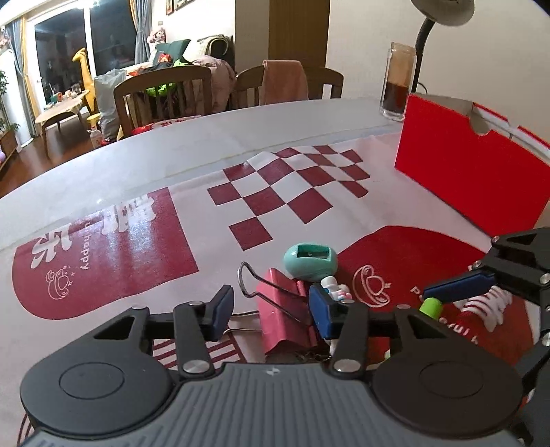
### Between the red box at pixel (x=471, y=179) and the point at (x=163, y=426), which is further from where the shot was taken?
The red box at pixel (x=471, y=179)

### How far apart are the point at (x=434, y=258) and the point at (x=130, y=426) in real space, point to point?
24 centimeters

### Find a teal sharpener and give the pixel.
(x=311, y=260)

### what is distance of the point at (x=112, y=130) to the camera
178 centimeters

